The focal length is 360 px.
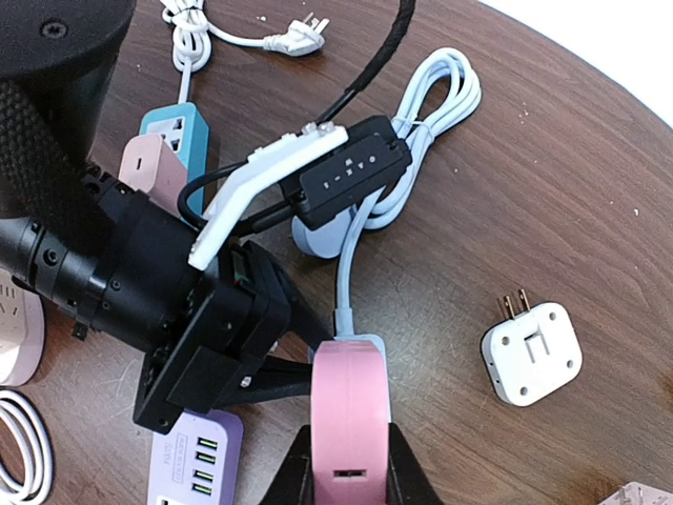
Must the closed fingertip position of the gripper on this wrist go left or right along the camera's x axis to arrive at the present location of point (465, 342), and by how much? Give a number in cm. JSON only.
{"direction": "right", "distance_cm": 8.0}

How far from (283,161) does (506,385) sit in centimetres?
18.4

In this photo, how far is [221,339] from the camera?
0.344 ft

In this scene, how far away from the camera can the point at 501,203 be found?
0.817 feet

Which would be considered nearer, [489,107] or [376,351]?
[376,351]

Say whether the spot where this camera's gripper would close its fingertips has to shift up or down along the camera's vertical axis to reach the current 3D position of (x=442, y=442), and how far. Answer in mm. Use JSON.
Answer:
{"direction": "down", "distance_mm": 70}

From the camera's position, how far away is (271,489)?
2.38 inches

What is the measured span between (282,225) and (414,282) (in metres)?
0.098

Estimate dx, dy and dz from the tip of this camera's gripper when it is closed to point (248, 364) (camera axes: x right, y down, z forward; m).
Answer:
(-0.033, -0.016, 0.023)

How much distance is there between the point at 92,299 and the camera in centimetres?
10.2

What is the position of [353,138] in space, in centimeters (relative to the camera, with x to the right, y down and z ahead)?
(0.5, -4.3, 13.2)

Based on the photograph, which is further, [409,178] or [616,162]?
[616,162]

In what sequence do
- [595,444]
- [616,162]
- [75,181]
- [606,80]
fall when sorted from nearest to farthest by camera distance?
[75,181] < [595,444] < [616,162] < [606,80]

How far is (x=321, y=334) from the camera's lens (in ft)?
0.514

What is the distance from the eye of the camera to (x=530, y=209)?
0.247 meters

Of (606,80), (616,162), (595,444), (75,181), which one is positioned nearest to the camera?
(75,181)

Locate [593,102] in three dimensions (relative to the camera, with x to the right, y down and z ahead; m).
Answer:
(0.259, -0.152, 0.282)

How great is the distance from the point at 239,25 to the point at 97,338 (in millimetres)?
325

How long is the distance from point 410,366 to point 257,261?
0.130m

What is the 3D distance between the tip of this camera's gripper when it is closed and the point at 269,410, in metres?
0.136

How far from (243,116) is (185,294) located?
0.204 metres

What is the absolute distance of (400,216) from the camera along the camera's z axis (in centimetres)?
24.7

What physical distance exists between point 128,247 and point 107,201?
20 millimetres

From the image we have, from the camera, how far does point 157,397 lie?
100mm

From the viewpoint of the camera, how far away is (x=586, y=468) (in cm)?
18.8

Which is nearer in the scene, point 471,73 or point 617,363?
point 617,363

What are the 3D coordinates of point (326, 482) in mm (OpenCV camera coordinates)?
(-3, 53, 70)
